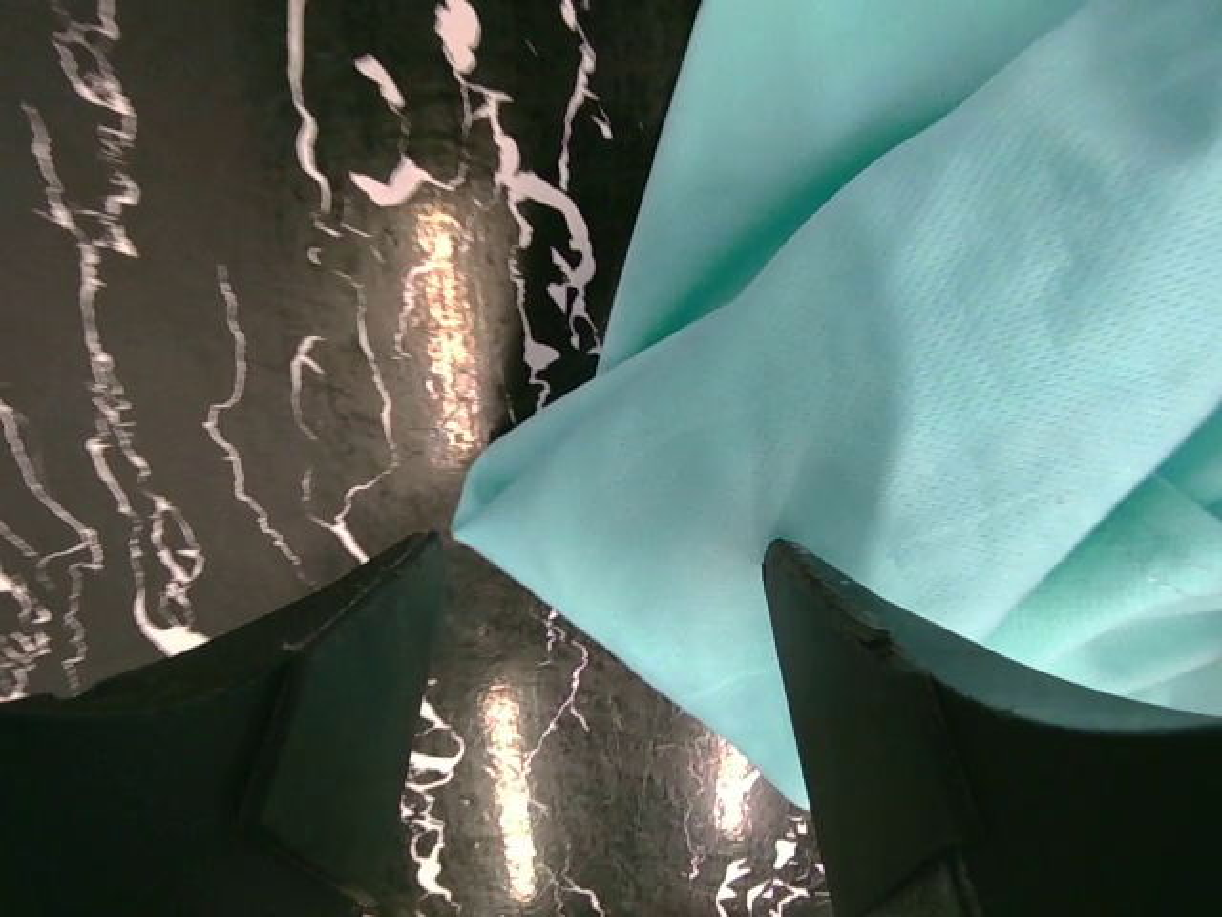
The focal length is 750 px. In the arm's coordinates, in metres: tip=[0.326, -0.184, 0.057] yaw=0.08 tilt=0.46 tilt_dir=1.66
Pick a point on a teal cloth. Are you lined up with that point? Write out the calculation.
Teal cloth: pixel (913, 339)
Spot straight below the gripper: (605, 530)
Offset right in the image ≈ 0.051 m
Offset up in the image ≈ 0.048 m
Image right, in the arm's axes = (cos(yaw), sin(yaw)) = (cos(0.08), sin(0.08)) = (0.997, 0.080)
Image up, in the arm's axes = (-sin(yaw), cos(yaw)) = (-0.080, 0.997)
Move = offset right × image right + offset up × image up = 0.051 × (0.997, 0.080) + 0.048 × (-0.080, 0.997) = (0.047, 0.052) m
Goal = tip + move = (0.326, -0.184) + (0.047, 0.052) = (0.373, -0.132) m
Distance to move = √(0.047² + 0.052²) = 0.070 m
Lined up (within 0.02 m)? 0.070 ≥ 0.02, so no
